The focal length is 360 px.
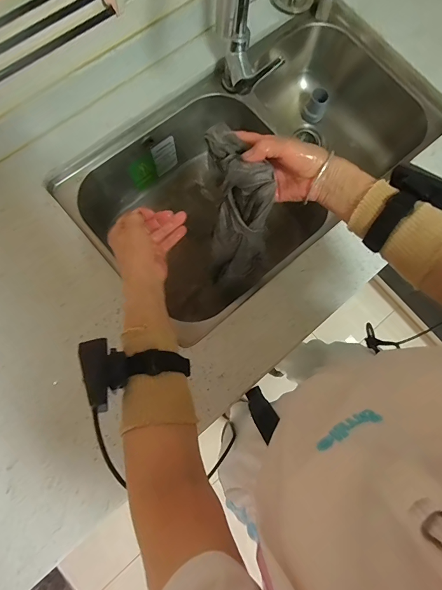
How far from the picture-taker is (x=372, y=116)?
85.6cm

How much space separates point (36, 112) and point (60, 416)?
0.514 metres

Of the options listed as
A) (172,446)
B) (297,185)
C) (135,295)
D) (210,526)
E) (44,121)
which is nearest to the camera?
(210,526)

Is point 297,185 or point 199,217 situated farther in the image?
point 199,217

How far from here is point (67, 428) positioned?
20.89 inches

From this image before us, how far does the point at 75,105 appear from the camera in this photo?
0.653 m

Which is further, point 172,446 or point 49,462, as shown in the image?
point 49,462

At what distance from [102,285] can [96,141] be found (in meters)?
0.294

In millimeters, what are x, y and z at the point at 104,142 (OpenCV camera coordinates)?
(-223, -291, 689)

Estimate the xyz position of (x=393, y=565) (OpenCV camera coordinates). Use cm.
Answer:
(8.5, 13.4, 17.2)

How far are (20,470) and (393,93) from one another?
39.95 inches

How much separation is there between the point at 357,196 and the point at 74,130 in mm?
528

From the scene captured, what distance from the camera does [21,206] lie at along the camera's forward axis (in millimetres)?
613

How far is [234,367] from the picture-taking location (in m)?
0.574

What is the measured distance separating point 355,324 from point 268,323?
825mm

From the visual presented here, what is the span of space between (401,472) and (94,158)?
27.27 inches

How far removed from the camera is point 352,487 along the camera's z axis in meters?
0.212

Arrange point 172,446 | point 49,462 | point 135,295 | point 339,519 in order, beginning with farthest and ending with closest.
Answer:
point 49,462 → point 135,295 → point 172,446 → point 339,519

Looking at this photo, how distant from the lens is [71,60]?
62.5 cm

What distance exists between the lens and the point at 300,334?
1.954 feet

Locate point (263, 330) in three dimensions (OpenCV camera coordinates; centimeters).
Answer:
(7.2, 6.1, 59.3)

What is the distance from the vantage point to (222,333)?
0.585m
